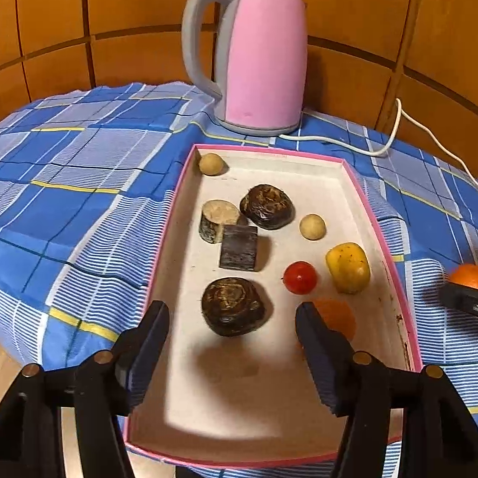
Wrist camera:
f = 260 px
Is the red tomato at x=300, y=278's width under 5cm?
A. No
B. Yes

B. Yes

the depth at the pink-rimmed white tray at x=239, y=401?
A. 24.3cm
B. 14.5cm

B. 14.5cm

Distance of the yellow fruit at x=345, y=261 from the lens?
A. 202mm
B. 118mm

A. 202mm

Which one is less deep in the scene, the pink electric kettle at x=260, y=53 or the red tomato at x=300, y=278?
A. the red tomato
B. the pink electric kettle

A. the red tomato

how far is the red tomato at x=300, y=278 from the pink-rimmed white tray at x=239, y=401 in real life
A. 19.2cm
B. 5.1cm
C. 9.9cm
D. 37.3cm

C. 9.9cm

